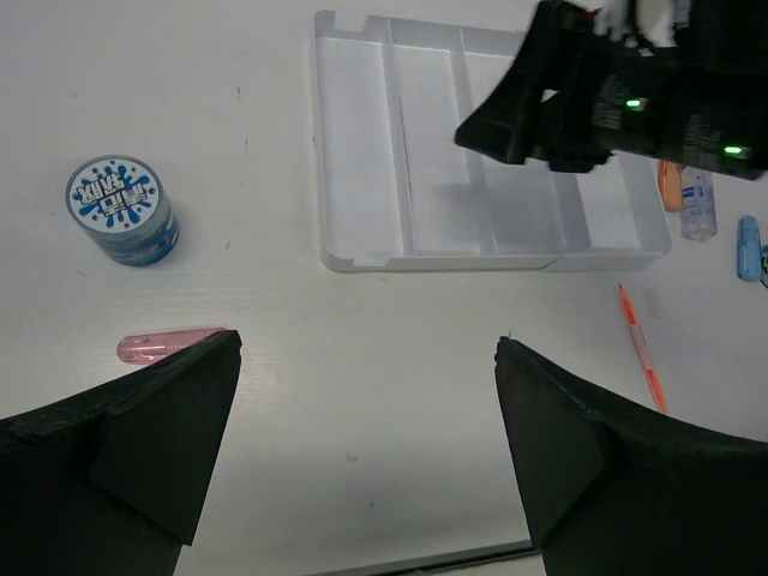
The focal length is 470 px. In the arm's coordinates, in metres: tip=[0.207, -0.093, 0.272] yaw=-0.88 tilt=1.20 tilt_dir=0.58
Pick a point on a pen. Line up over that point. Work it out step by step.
Pen: at (636, 333)
Where the gripper would land: (294, 402)
Gap right in the picture ≈ 0.349 m
Gap up in the picture ≈ 0.079 m
Picture right, in the arm's axes = (cos(yaw), sin(yaw)) = (cos(-0.88), sin(-0.88)) = (0.637, -0.771)
Picture up, in the arm's axes = (-sin(yaw), cos(yaw)) = (0.771, 0.637)
Move = gap right * picture right + gap up * picture up = 0.349 * (0.637, -0.771) + 0.079 * (0.771, 0.637) = (0.283, -0.219) m
Target = tip + move = (0.207, -0.093) + (0.283, -0.219) = (0.490, -0.312) m
Distance to move = sqrt(0.283^2 + (-0.219)^2) = 0.358 m
Already lined up (within 0.02 m)? 0.358 >= 0.02, so no
